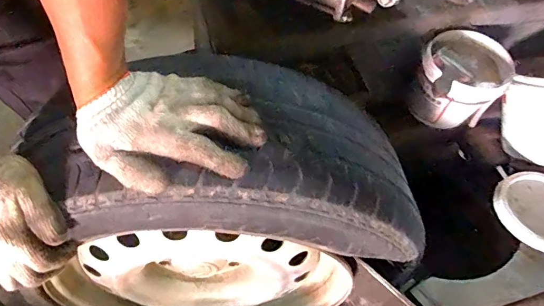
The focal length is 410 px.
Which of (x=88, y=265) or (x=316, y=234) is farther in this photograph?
(x=88, y=265)

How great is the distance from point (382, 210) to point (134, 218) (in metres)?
0.265

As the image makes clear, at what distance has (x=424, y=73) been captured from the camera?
0.672 m

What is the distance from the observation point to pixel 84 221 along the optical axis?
38.2cm

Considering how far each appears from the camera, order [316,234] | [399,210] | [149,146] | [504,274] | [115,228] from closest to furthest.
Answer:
[149,146], [115,228], [316,234], [399,210], [504,274]

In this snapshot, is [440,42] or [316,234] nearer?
[316,234]

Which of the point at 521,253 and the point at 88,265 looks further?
the point at 521,253

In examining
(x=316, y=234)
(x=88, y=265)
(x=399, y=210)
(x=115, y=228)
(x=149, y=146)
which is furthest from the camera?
(x=88, y=265)

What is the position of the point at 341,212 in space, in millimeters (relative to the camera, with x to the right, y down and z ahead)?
(67, 59, 428)

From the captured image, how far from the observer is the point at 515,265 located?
666mm

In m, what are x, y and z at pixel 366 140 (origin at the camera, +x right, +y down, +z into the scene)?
(0.109, -0.016, 0.507)

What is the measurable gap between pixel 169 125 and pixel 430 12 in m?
0.528

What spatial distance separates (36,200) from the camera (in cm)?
36.0

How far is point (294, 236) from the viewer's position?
0.427 meters

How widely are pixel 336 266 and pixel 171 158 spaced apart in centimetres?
39.2

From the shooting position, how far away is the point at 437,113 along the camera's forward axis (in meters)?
0.712

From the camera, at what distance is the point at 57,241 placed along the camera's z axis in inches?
14.57

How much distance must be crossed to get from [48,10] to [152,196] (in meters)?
0.184

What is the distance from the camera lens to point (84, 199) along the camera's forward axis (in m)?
0.371

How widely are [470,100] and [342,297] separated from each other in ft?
1.189

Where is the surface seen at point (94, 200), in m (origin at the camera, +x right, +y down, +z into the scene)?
(-0.169, 0.045, 0.371)

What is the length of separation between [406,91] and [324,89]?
0.269 m

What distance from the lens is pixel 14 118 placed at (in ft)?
3.749
